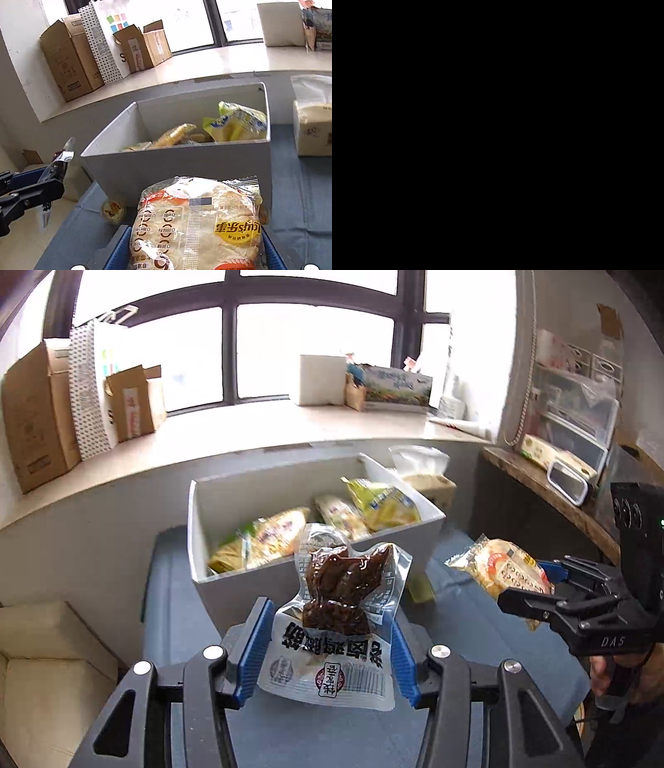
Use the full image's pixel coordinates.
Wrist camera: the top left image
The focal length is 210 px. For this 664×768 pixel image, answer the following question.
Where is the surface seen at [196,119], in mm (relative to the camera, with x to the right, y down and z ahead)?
(65, -33, 442)

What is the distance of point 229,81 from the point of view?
44.4 centimetres

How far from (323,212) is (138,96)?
0.509 meters

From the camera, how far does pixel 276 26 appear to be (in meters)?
0.609

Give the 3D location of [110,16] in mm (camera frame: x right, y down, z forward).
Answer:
(-266, -555, 824)

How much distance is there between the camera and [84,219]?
36.8 centimetres

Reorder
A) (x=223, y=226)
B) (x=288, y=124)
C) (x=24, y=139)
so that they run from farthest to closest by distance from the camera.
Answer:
(x=24, y=139) → (x=288, y=124) → (x=223, y=226)

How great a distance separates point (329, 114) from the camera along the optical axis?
270 mm

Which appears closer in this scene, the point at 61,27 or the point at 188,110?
the point at 188,110

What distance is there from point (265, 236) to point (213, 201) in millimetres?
34

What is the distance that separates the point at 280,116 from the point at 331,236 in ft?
1.018

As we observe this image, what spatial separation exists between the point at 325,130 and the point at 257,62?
271mm

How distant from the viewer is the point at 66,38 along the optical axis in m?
0.771

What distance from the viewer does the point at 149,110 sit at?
48.0 cm

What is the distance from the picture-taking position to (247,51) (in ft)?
2.146

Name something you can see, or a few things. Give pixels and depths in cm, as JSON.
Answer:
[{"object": "white open snack box", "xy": [183, 157], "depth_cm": 24.8}, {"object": "blue-grey cloth table", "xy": [331, 211], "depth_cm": 20.3}, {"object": "windowsill", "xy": [230, 63], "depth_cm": 53.3}]

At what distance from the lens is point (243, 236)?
0.085 meters
